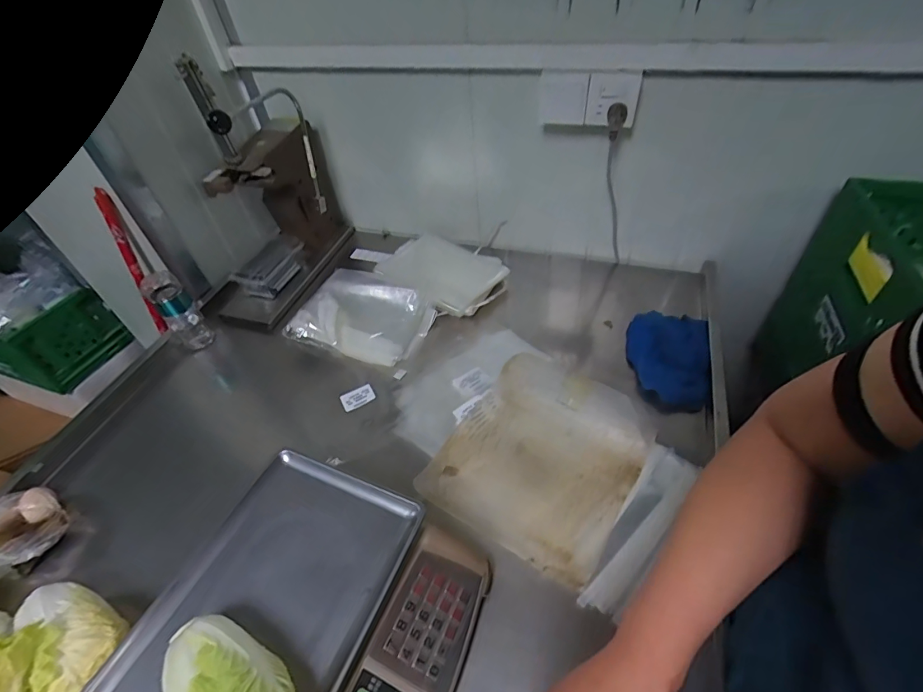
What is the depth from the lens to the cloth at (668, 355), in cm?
79.2
